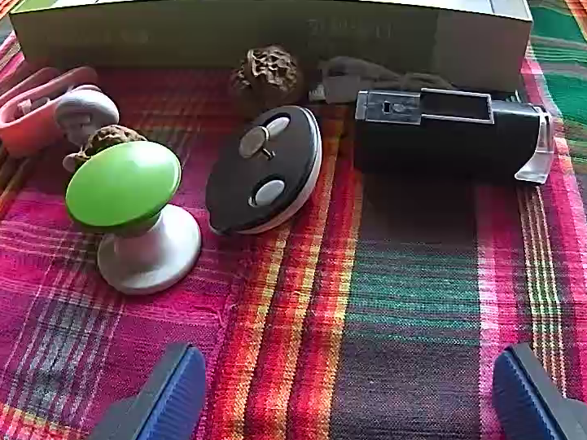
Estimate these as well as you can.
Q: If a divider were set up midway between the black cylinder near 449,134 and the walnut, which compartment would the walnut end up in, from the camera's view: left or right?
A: Left
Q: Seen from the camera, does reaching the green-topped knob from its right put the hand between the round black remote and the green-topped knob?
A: Yes
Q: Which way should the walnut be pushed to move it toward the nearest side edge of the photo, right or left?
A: Left
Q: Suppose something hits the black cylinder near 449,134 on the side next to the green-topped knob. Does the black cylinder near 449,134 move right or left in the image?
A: Right
